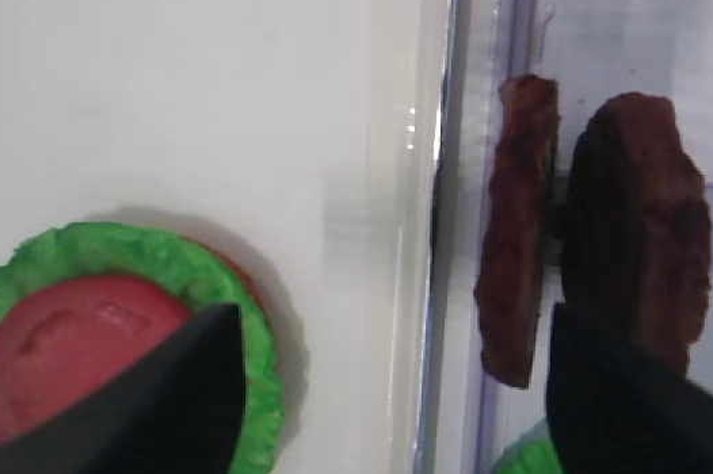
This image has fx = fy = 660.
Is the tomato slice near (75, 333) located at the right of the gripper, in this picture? no
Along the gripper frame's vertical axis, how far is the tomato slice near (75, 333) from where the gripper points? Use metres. down by 0.054
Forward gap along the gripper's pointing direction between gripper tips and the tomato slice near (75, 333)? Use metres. 0.091
